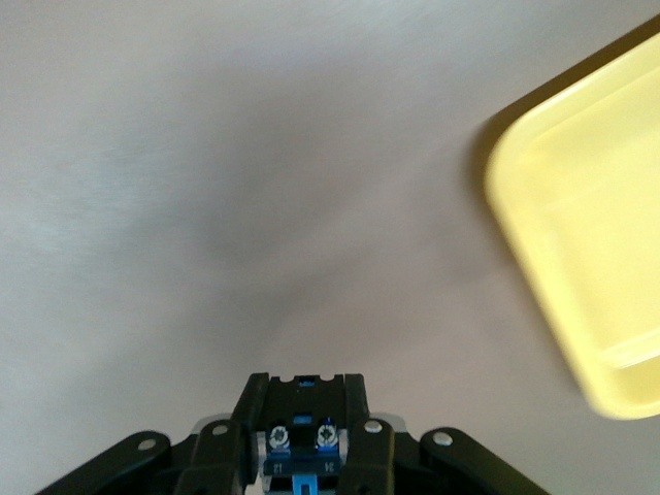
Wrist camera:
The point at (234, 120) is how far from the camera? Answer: 226mm
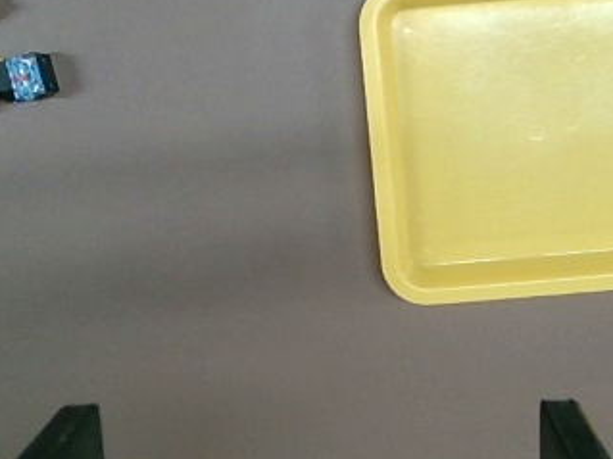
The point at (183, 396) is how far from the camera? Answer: 690mm
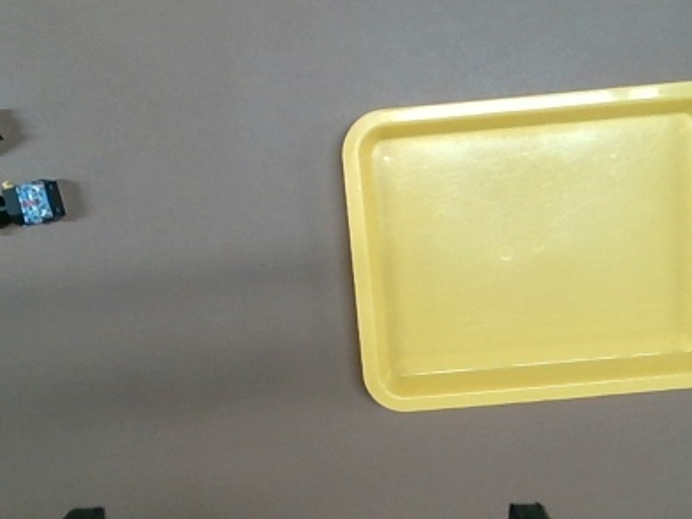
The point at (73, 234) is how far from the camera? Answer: 622mm
